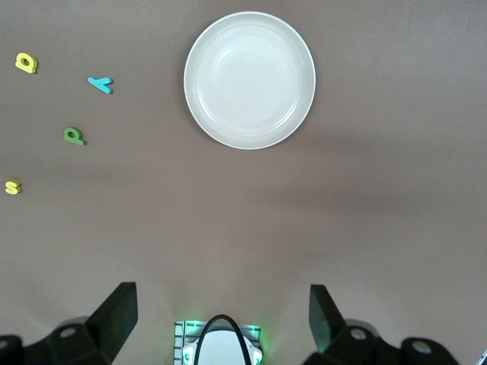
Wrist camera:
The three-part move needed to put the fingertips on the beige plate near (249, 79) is 2.1 centimetres right, 18.6 centimetres up and 31.6 centimetres forward.
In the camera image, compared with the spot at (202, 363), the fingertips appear higher.
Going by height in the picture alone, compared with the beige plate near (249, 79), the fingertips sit lower.
